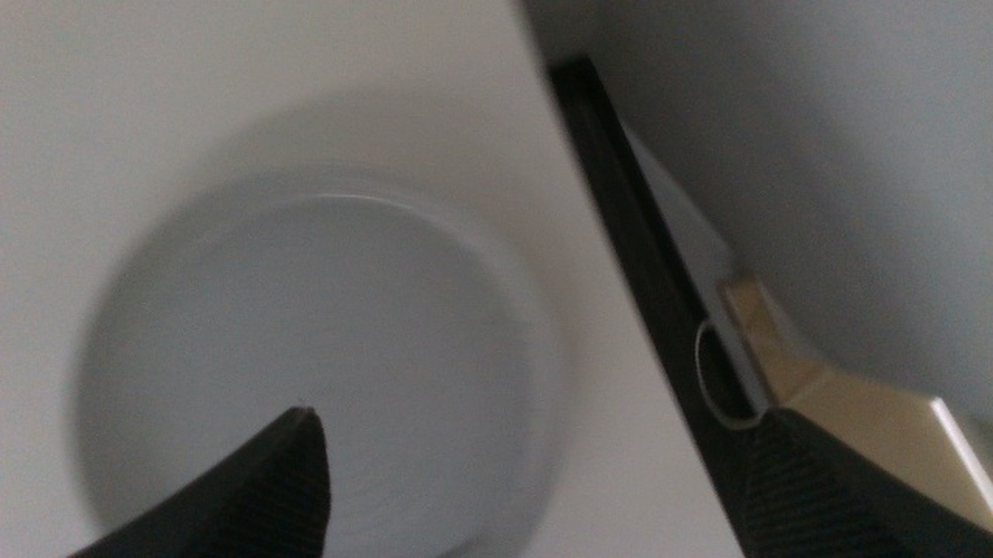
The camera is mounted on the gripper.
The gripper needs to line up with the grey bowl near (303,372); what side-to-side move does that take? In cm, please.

Looks like 8.4 centimeters left.

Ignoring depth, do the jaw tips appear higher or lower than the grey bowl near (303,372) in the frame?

In the frame, the jaw tips appear lower than the grey bowl near (303,372).

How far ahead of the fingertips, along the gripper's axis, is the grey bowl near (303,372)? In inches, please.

About 5.9 inches.

